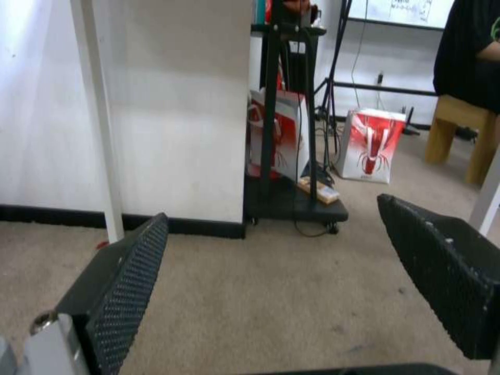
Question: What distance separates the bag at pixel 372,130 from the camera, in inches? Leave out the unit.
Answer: 54.9

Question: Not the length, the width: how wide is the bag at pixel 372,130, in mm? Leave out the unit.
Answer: 288

